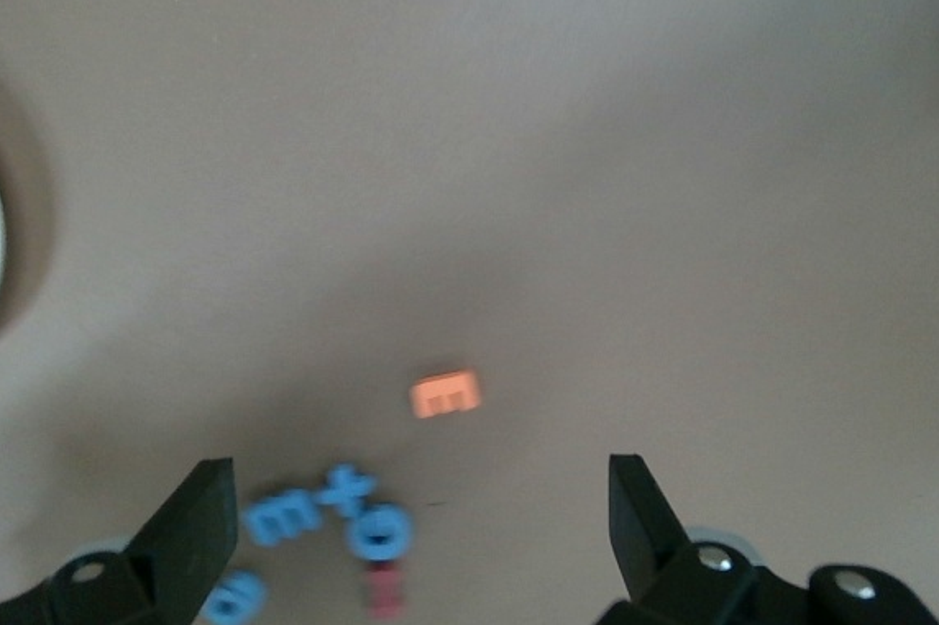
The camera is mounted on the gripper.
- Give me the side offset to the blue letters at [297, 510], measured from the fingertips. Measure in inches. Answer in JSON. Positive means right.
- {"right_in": -3.2}
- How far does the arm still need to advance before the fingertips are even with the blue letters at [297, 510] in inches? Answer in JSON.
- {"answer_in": 7.4}
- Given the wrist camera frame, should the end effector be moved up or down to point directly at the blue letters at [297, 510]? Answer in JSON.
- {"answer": "down"}
